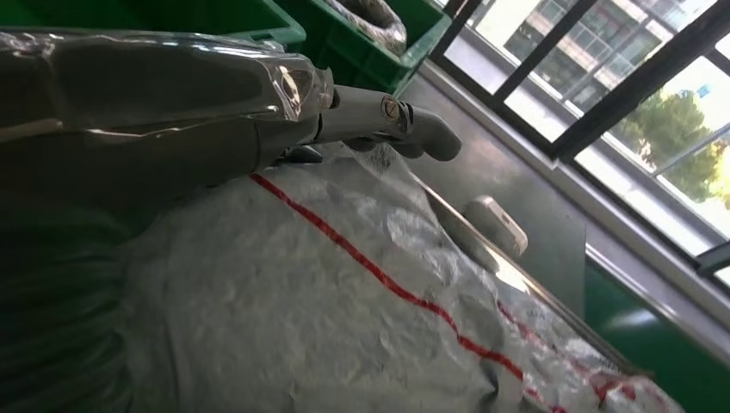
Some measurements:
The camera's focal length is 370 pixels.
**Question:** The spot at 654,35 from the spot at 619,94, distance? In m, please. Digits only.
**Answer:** 0.284

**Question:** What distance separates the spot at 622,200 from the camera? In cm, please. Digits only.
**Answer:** 225.1

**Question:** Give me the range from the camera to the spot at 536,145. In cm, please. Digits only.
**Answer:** 221.1

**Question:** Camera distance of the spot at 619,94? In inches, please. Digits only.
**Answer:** 74.8

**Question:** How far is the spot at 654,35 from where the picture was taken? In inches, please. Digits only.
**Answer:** 68.1

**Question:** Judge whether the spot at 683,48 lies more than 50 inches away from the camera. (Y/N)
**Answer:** Y

